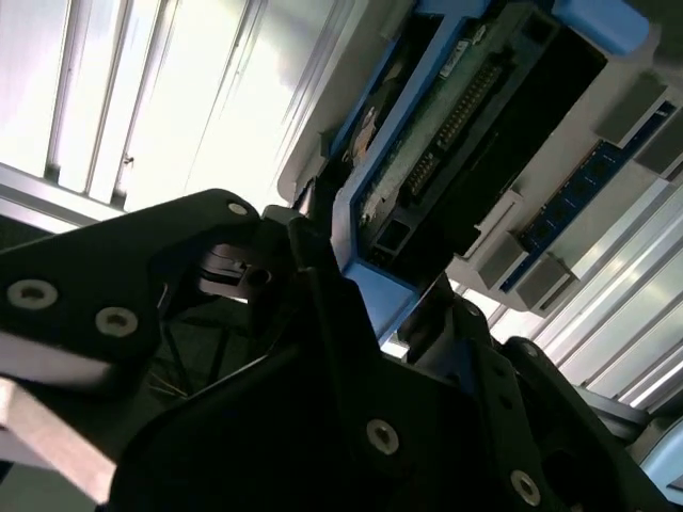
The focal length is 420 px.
<question>The exposed circuit board at <410, 176> and the ribbed metal table at <161, 96>: which of them is farther from the lens? Use a full sentence.</question>
<answer>Of the two, the exposed circuit board at <410, 176> and the ribbed metal table at <161, 96>, the farther is the ribbed metal table.</answer>
<question>From this vantage point, how far off is the surface at <28, 411>? A rough figure will do. Use a full sentence.</question>
<answer>In this image, the depth of the surface at <28, 411> is roughly 6 cm.</answer>
<question>Depth of the surface at <70, 57> from the viewer? A rough figure will do. Use a full sentence.</question>
<answer>The surface at <70, 57> has a depth from the camera of 23 cm.</answer>
<question>What's the range from the camera to the surface at <260, 268>? A rough figure will do. Use a full sentence.</question>
<answer>The surface at <260, 268> appears at a camera distance of 11 cm.</answer>
<question>How far does the exposed circuit board at <410, 176> sit from the ribbed metal table at <161, 96>? A rough figure will do. Use a full sentence.</question>
<answer>The distance from the ribbed metal table at <161, 96> to the exposed circuit board at <410, 176> is 19 cm.</answer>
<question>Estimate the distance from the camera to the surface at <206, 290>. A rough figure will do. Use a full sentence.</question>
<answer>From the viewpoint of this photo, the surface at <206, 290> is 11 cm away.</answer>
